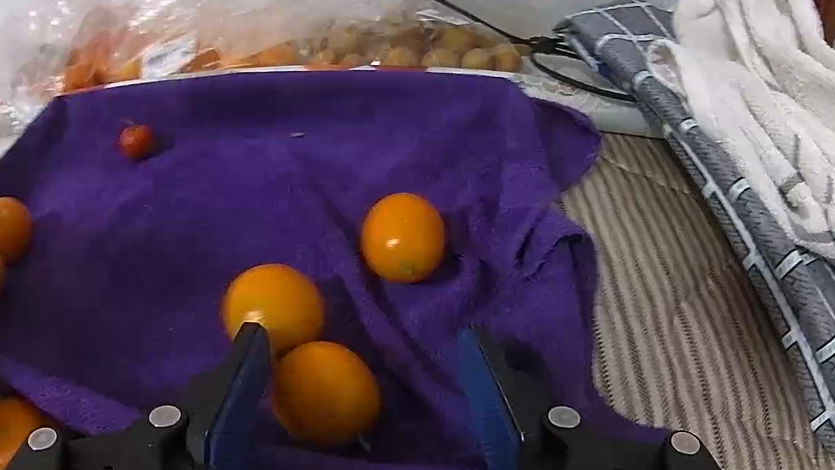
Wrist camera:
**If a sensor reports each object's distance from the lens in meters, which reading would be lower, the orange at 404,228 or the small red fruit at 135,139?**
the orange

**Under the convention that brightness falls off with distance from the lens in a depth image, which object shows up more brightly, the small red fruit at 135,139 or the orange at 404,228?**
the orange

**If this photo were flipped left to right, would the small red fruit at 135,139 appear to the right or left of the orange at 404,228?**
right

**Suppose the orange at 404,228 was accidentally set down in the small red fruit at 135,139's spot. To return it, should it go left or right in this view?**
right

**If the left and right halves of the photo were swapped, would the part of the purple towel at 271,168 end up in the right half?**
yes

